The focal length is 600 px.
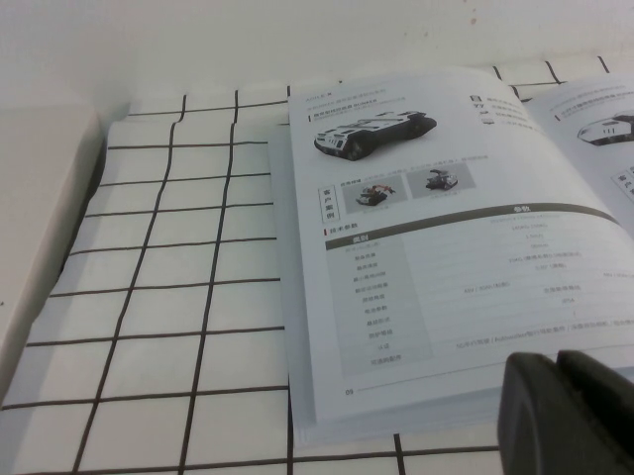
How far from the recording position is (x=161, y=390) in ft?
1.084

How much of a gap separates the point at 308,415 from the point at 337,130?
0.245m

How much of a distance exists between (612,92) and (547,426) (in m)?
0.496

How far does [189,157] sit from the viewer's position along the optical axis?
19.93 inches

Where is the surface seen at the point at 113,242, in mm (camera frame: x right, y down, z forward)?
(-143, -2, 431)

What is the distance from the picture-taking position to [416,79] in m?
0.514

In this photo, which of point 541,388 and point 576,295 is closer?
point 541,388

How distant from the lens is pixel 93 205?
46.8 centimetres

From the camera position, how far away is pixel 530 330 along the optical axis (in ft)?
1.018

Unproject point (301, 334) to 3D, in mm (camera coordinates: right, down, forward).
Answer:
(-7, 52, 346)

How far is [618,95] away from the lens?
19.57 inches

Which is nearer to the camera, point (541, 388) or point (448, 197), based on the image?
point (541, 388)

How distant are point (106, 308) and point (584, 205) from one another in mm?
306

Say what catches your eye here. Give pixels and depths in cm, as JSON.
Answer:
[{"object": "book", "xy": [446, 248], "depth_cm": 35.6}]

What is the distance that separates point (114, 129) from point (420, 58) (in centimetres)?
29.6

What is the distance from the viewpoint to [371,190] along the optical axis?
407 mm

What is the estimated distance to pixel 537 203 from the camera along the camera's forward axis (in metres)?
0.372

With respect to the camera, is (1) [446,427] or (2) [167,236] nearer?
(1) [446,427]
